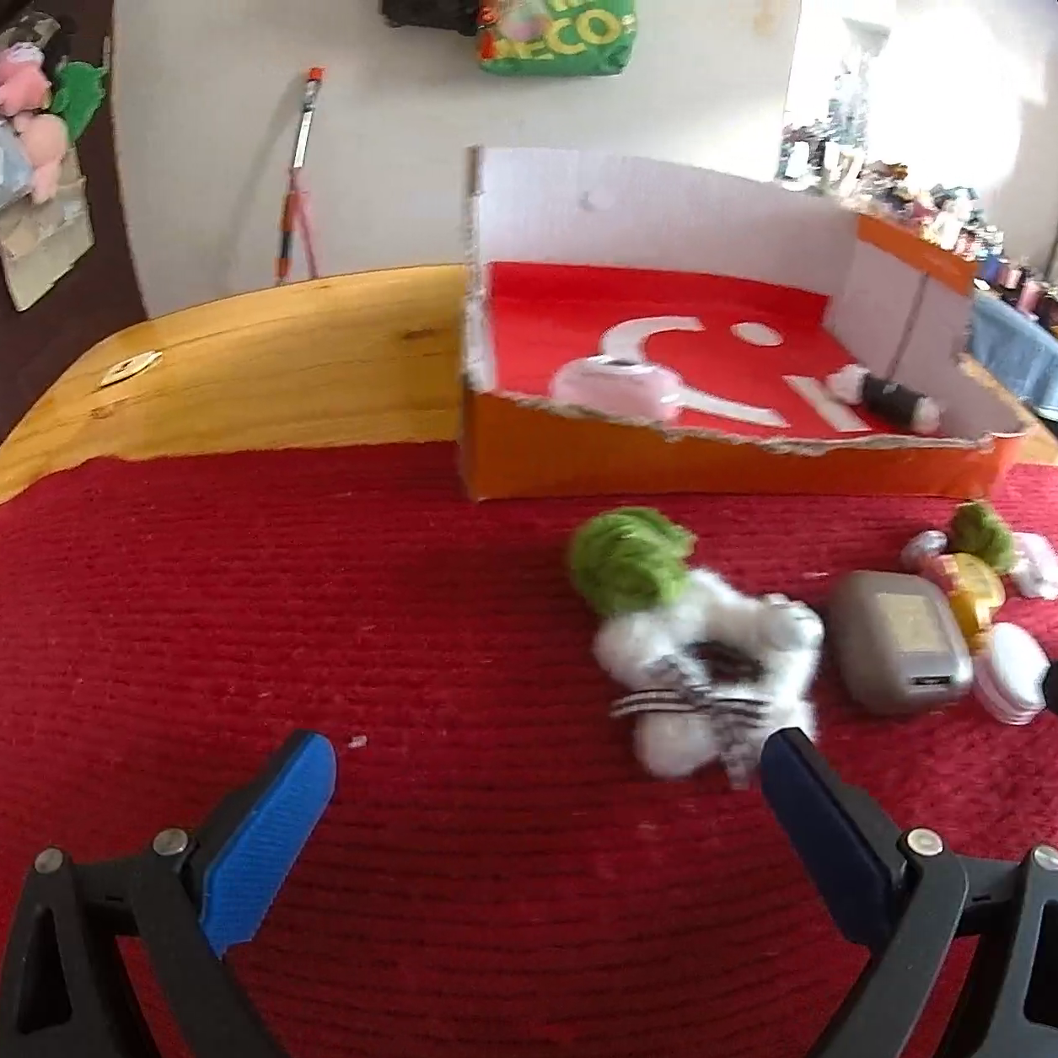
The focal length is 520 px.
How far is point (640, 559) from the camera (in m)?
0.134
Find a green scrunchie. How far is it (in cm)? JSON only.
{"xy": [627, 561], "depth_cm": 13.5}
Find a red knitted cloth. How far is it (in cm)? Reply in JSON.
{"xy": [501, 911], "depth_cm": 9.9}
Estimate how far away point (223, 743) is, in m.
0.117
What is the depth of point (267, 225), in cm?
94.3
